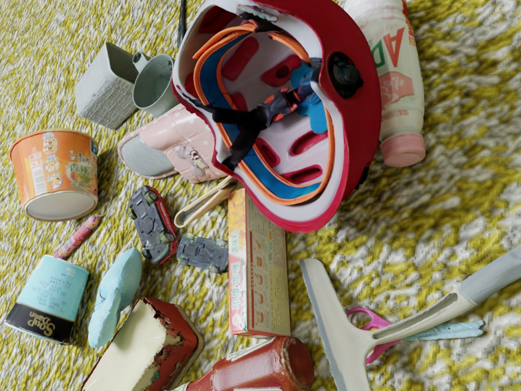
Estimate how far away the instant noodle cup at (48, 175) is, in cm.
87.1
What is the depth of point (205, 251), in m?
0.636
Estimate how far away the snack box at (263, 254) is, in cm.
56.3
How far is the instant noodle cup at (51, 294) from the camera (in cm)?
81.0
